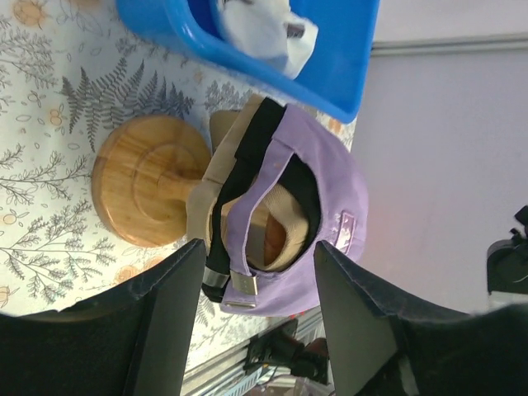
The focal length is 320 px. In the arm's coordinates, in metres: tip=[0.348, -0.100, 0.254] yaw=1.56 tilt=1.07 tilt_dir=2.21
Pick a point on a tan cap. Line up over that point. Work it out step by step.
Tan cap: at (206, 193)
Spot straight below the gripper: (32, 174)
Error right in the image ≈ 0.028 m
Error up in the image ≈ 0.007 m (as if seen from straight overhead; perspective puts the point's pixel below the landing spot)
Image right, in the arm's axes = (cos(yaw), sin(yaw)) = (cos(1.56), sin(1.56)) = (0.011, 1.000)
Image up, in the arm's axes = (-sin(yaw), cos(yaw)) = (-1.000, 0.011)
Move = error right × image right + error up × image up = 0.028 × (0.011, 1.000) + 0.007 × (-1.000, 0.011) = (-0.007, 0.028) m
Target = tip + move = (0.348, -0.100) + (-0.007, 0.028) = (0.341, -0.072) m
Distance to move = √((-0.007)² + 0.028²) = 0.029 m
Lined up before the move (within 0.02 m)? 0.029 ≥ 0.02, so no
